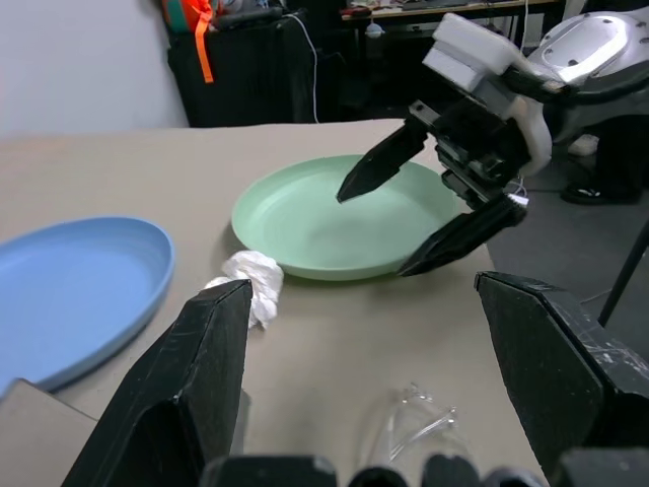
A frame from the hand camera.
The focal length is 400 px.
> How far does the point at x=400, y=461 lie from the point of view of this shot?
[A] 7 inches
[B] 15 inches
A
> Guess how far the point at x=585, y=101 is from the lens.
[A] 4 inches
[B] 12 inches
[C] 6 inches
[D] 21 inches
C
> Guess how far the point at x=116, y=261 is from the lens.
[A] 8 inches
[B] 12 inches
B
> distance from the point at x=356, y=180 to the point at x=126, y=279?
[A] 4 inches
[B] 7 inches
B
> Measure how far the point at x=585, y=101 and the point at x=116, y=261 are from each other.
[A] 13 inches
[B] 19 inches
A
